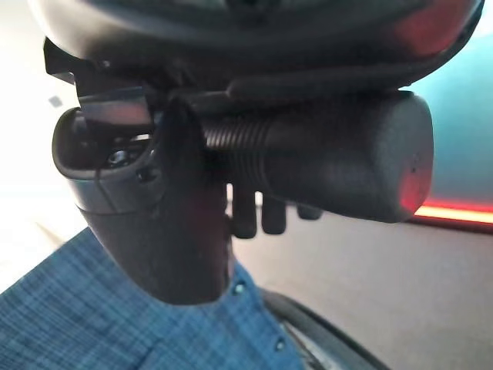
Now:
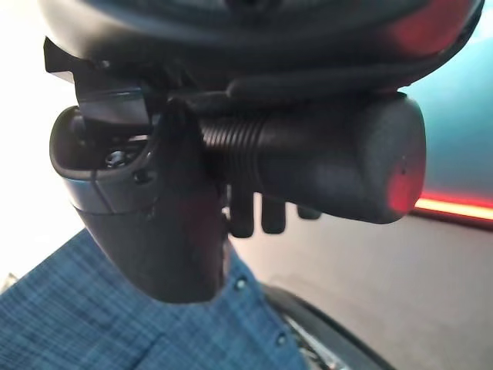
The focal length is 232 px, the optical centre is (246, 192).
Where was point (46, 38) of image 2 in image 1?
on the gripper
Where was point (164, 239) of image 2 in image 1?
on the gripper
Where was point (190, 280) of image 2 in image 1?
on the gripper
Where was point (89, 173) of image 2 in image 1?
on the gripper
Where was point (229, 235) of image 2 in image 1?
on the gripper
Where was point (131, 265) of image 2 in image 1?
on the gripper
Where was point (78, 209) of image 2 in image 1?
on the gripper
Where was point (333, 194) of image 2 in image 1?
on the gripper
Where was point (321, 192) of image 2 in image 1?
on the gripper
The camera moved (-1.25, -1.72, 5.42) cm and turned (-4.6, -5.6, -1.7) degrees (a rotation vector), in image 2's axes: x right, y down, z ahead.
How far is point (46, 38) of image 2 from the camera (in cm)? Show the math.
Match in image 1: it moves with the camera, so can't triangulate
Estimated depth ≈ 5.2 cm
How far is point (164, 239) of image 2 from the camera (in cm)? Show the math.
Match in image 1: it moves with the camera, so can't triangulate
Estimated depth ≈ 6.8 cm
